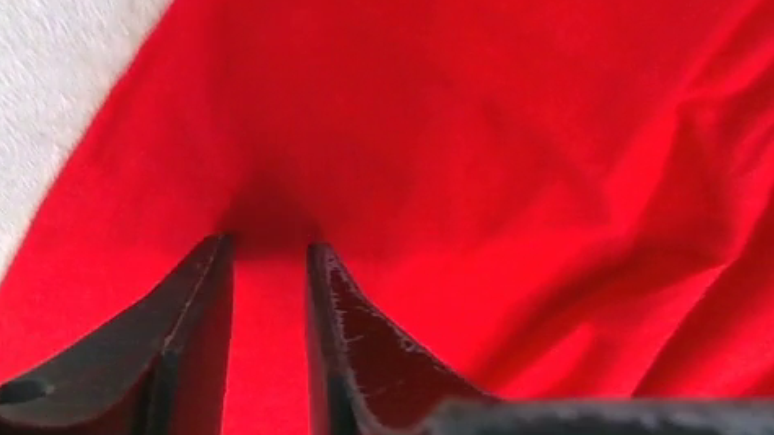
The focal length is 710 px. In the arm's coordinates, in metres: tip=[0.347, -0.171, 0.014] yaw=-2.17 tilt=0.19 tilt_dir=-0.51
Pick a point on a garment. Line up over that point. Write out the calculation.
Garment: at (561, 56)
Going straight down, the gripper lands at: (269, 245)
Gap right in the image ≈ 0.050 m
Gap up in the image ≈ 0.049 m
Image right, in the arm's axes = (cos(yaw), sin(yaw)) = (cos(-2.17), sin(-2.17)) = (-0.564, -0.826)
Image up, in the arm's axes = (-sin(yaw), cos(yaw)) = (0.826, -0.564)
Move = gap right * image right + gap up * image up = 0.050 * (-0.564, -0.826) + 0.049 * (0.826, -0.564) = (0.012, -0.069) m
Target = tip + move = (0.347, -0.171) + (0.012, -0.069) = (0.359, -0.240) m
Length of the move = sqrt(0.012^2 + (-0.069)^2) = 0.070 m
Lined up before moving (within 0.02 m)? 0.070 >= 0.02, so no
